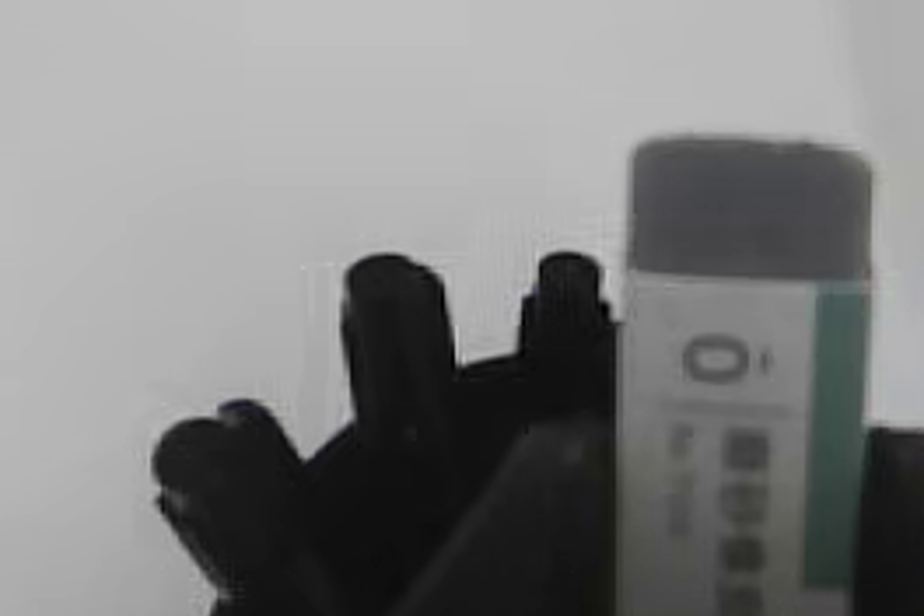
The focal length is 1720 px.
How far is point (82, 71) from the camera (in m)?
0.309
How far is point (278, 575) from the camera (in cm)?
17.5
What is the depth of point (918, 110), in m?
0.358
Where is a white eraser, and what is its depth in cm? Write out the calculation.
Location: (747, 544)
Edge pixels: (616, 535), (854, 546)
Apparent span = √((854 − 616)² + (546 − 535)²) = 238 px
Physical span ≈ 1.4 cm
Depth = focal length × physical span ÷ apparent span = 1720 × 1.4 ÷ 238 = 10.1 cm
